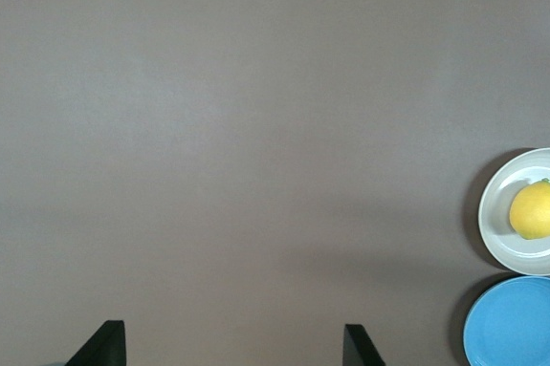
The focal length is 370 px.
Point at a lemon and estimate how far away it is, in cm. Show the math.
Pixel: (536, 208)
Opposite edges: (535, 183), (535, 238)
Apparent size = 238 - 183 = 55 px
Actual size: about 8.0 cm
Depth = focal length * actual size / apparent size = 370 * 8.0 / 55 = 53.8 cm
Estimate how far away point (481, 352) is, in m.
0.603
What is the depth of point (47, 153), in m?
0.588
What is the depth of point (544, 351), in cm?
60.1
